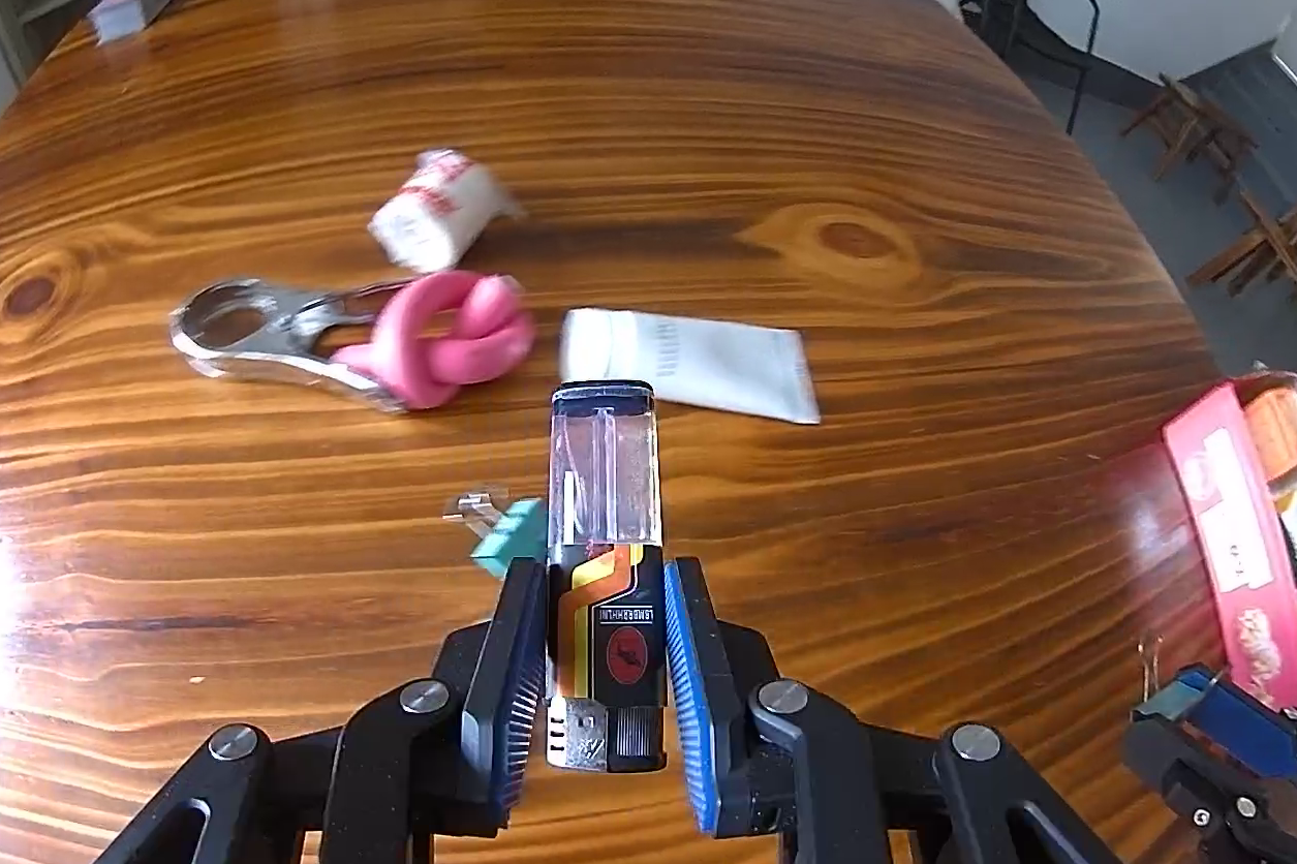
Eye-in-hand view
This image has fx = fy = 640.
- Suppose a radar at the camera lens pinged once. Would the echo off the white tube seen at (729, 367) arrive before the echo off the lighter?
(A) no
(B) yes
- A
- In a Cartesian frame with y pointing up over the image, would subtracting the y of the white tube from the y of the lighter give a positive or negative number?
(A) positive
(B) negative
- B
- Going from the top of the image toward the bottom, which do you get to later: the lighter or the white tube?
(A) the white tube
(B) the lighter
- B
